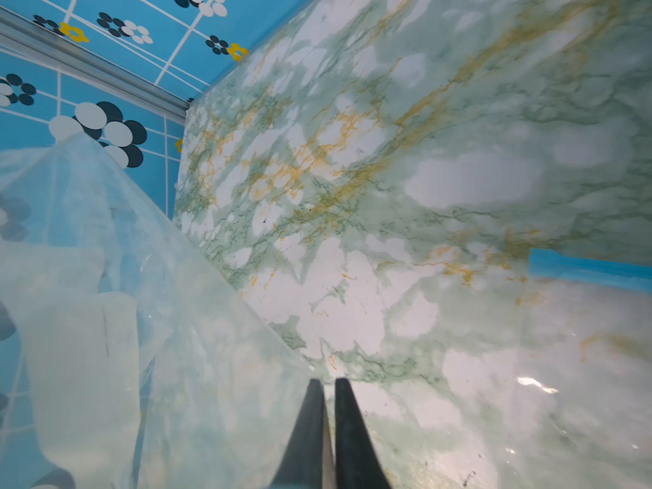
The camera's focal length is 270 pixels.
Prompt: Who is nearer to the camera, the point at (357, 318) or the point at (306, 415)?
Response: The point at (306, 415) sits closer.

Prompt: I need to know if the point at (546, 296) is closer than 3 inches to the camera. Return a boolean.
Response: False

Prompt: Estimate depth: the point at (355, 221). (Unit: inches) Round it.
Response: Depth: 10 inches.

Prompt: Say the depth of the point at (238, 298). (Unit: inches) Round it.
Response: Depth: 14 inches.

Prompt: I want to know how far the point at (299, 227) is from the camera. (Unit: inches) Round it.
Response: Looks like 12 inches.

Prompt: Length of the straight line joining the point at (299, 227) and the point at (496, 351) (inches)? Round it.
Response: About 8 inches, straight-line.

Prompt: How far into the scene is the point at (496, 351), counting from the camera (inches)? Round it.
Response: The depth is 7 inches.

